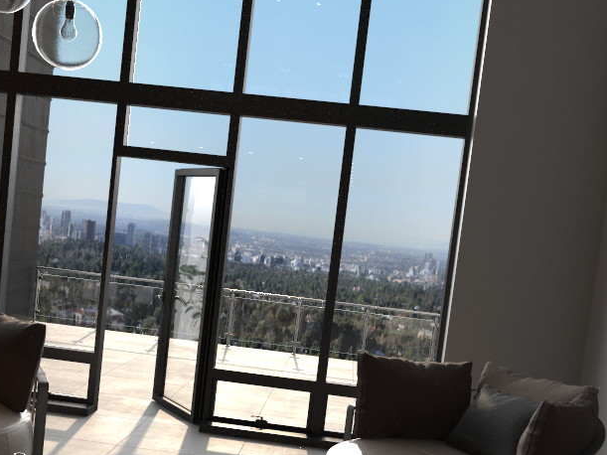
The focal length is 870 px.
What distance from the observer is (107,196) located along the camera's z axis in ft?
21.8

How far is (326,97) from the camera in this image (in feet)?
21.6

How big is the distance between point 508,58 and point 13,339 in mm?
3816

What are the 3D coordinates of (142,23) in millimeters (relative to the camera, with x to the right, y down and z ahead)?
(-1212, -1523, 6651)

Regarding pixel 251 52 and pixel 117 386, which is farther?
pixel 117 386

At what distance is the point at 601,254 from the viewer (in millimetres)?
6116

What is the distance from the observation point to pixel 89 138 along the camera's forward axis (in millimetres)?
6661

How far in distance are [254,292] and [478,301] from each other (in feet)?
5.40

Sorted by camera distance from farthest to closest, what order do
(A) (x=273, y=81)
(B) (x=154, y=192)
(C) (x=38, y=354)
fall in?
(B) (x=154, y=192)
(A) (x=273, y=81)
(C) (x=38, y=354)

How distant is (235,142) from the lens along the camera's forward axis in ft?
21.3

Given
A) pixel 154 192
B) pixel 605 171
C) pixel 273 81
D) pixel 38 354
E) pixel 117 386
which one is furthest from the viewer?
pixel 154 192

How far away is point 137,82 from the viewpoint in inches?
262

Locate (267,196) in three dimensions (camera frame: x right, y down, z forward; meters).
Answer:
(-0.27, -0.23, 6.58)

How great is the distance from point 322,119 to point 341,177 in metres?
0.44

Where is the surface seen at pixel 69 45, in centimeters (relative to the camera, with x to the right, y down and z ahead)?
(-80, -61, 298)

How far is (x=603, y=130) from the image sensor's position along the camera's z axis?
619cm

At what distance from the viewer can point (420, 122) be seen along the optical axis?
643 cm

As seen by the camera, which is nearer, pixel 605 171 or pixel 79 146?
pixel 605 171

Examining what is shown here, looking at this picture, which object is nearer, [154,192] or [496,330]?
[496,330]

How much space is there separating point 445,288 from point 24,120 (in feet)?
11.3

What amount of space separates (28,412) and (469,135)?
3612 mm

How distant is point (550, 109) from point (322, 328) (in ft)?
7.27

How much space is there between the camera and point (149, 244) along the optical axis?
24.3 metres
